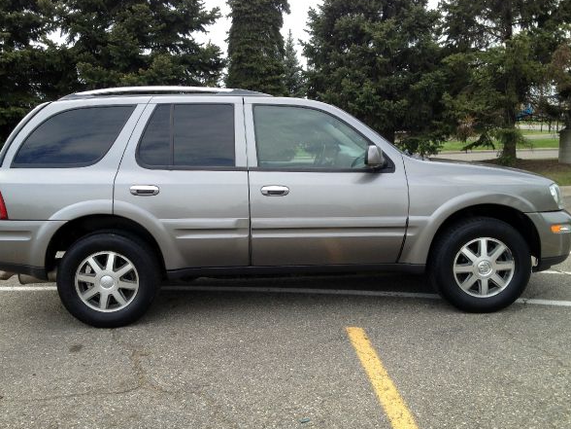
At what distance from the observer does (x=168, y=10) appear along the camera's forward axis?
14038 mm

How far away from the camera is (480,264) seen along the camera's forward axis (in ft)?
13.3

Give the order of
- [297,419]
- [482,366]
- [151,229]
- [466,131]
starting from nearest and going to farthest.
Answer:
[297,419] → [482,366] → [151,229] → [466,131]

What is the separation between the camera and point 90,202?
377 cm

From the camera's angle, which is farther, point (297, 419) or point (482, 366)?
point (482, 366)

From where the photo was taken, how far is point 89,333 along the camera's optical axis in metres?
3.88

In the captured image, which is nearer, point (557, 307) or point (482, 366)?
point (482, 366)

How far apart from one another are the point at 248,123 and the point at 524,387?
2.65 metres

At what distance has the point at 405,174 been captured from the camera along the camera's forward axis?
4.01 metres

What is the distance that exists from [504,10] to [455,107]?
3.19m

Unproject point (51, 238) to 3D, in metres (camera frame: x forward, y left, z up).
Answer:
(3.80, 1.77, -0.18)

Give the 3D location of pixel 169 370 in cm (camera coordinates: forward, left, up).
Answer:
(322, 74, -100)

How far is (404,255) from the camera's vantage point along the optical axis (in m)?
4.09

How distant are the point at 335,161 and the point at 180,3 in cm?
1197

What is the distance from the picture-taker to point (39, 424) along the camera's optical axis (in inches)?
103

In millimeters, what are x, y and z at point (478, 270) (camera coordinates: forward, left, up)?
(4076, -1546, -452)

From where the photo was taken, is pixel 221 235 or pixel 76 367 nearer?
pixel 76 367

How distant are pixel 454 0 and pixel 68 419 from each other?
1505 centimetres

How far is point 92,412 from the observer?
273cm

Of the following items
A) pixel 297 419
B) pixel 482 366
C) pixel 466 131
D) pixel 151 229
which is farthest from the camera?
pixel 466 131

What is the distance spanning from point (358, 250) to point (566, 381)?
64.7 inches

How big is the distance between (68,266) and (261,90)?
13.9m

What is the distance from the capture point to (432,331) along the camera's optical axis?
150 inches
